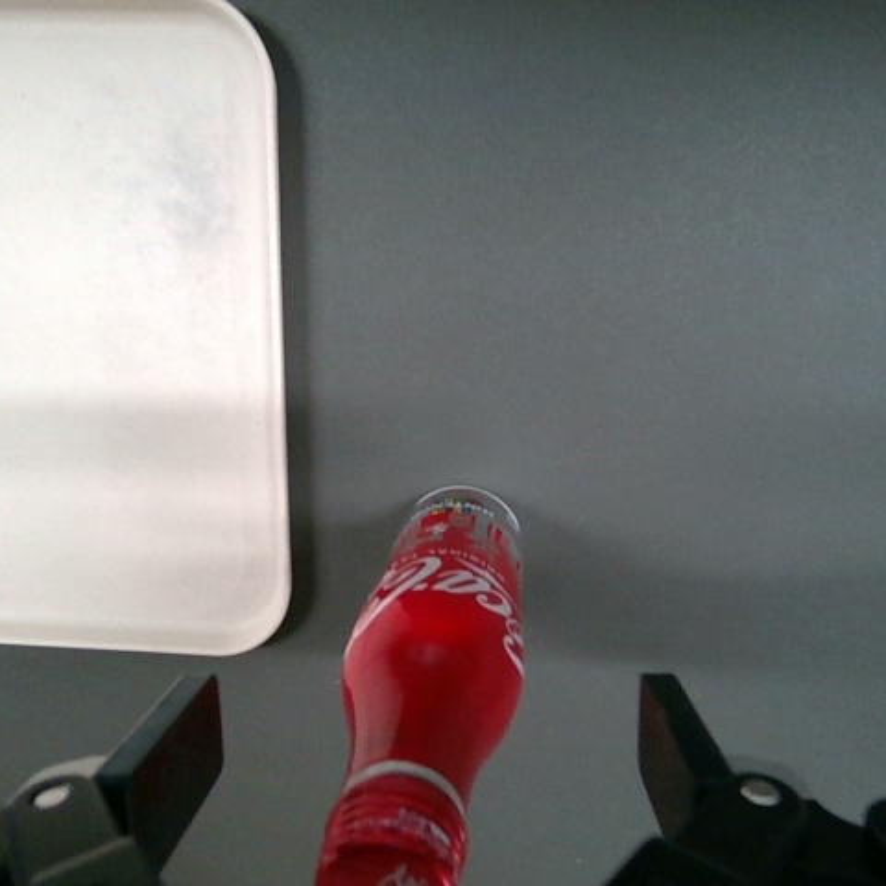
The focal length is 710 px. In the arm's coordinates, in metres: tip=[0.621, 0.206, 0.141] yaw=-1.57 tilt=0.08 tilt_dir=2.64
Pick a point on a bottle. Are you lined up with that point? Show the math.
Bottle: pixel (442, 667)
Spot straight below the gripper: (434, 624)
Gap right in the picture ~ 0.002 m
Gap up in the picture ~ -0.005 m
Picture right, in the arm's axes = (cos(yaw), sin(yaw)) = (cos(-1.57), sin(-1.57)) = (0.001, -1.000)
Picture up, in the arm's axes = (-sin(yaw), cos(yaw)) = (1.000, 0.001)
Move = gap right * picture right + gap up * picture up = 0.002 * (0.001, -1.000) + (-0.005) * (1.000, 0.001) = (-0.005, -0.002) m
New position = tip + move = (0.621, 0.206) + (-0.005, -0.002) = (0.616, 0.204) m
Length of the move = sqrt((-0.005)**2 + (-0.002)**2) = 0.005 m
Lined up (within 0.02 m)? 0.005 < 0.02, so yes
